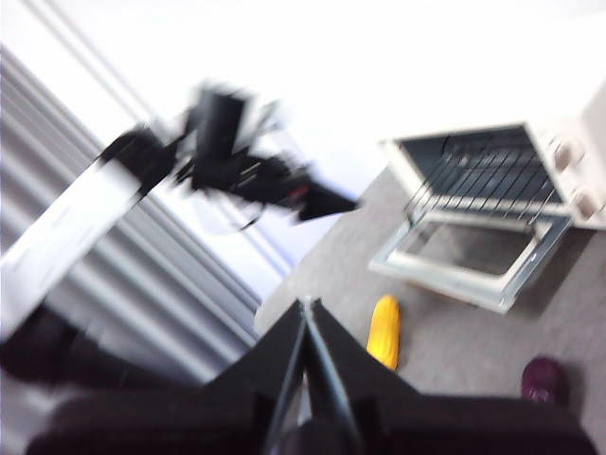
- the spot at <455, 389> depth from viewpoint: 538 mm.
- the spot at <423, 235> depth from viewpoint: 804 mm.
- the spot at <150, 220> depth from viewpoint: 1462 mm.
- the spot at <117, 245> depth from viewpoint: 1433 mm.
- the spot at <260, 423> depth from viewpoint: 61 mm.
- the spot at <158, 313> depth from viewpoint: 1530 mm.
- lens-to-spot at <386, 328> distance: 643 mm.
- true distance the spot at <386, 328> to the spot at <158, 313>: 1115 mm.
